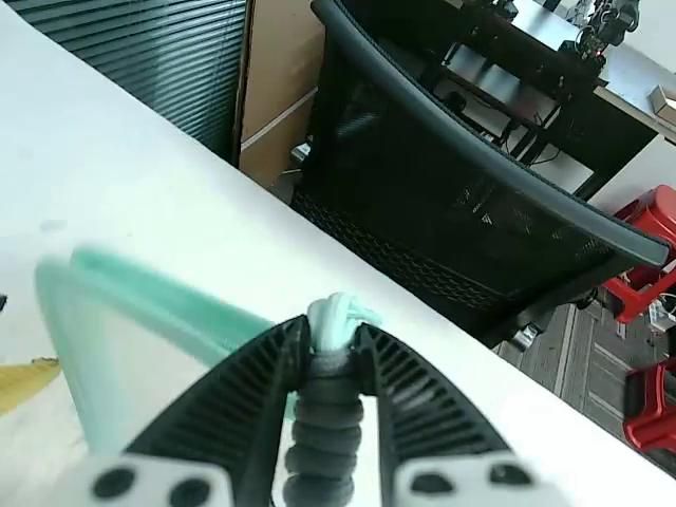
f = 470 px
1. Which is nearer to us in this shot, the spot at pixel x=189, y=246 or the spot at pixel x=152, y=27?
Between the spot at pixel x=189, y=246 and the spot at pixel x=152, y=27, the one that comes first in depth is the spot at pixel x=189, y=246.
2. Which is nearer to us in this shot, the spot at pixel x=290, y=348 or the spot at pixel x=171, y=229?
Between the spot at pixel x=290, y=348 and the spot at pixel x=171, y=229, the one that comes first in depth is the spot at pixel x=290, y=348.
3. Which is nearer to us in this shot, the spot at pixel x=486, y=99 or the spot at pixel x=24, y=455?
Between the spot at pixel x=486, y=99 and the spot at pixel x=24, y=455, the one that comes first in depth is the spot at pixel x=24, y=455.
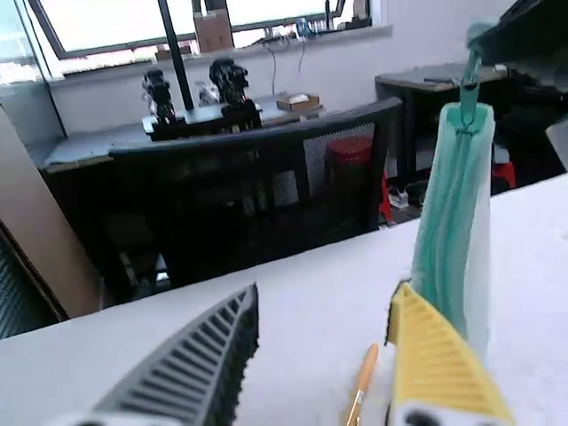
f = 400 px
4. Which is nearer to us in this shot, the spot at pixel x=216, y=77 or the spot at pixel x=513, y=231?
Between the spot at pixel x=216, y=77 and the spot at pixel x=513, y=231, the one that comes first in depth is the spot at pixel x=513, y=231.
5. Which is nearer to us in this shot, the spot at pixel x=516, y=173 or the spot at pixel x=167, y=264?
Between the spot at pixel x=516, y=173 and the spot at pixel x=167, y=264, the one that comes first in depth is the spot at pixel x=167, y=264.
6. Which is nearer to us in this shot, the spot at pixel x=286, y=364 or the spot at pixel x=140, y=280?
Between the spot at pixel x=286, y=364 and the spot at pixel x=140, y=280, the one that comes first in depth is the spot at pixel x=286, y=364.
